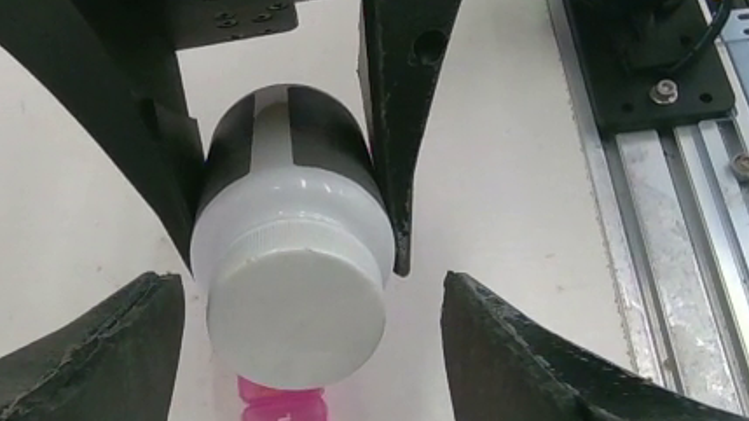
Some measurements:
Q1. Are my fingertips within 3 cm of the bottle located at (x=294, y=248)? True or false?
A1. true

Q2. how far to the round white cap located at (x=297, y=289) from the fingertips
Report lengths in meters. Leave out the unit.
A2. 0.005

